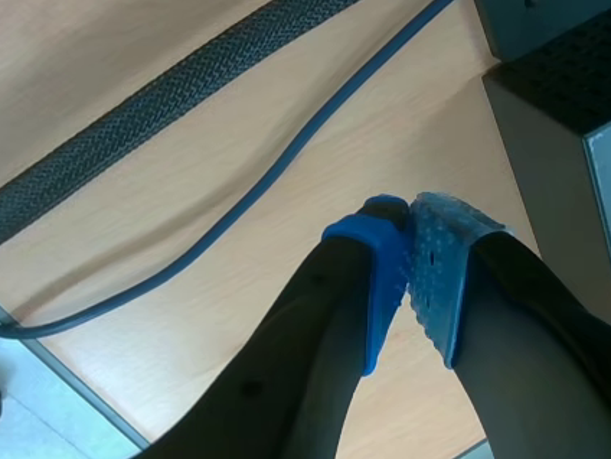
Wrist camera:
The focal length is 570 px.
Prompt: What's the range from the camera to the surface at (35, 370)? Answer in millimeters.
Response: 1150 millimeters

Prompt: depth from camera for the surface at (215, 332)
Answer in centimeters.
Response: 28.3 centimeters

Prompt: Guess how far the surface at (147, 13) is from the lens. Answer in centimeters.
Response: 20.3 centimeters

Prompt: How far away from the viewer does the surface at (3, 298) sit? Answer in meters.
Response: 0.253 meters

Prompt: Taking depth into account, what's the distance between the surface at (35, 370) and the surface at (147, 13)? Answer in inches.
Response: 43.6 inches

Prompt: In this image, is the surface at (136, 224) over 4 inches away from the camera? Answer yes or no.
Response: Yes

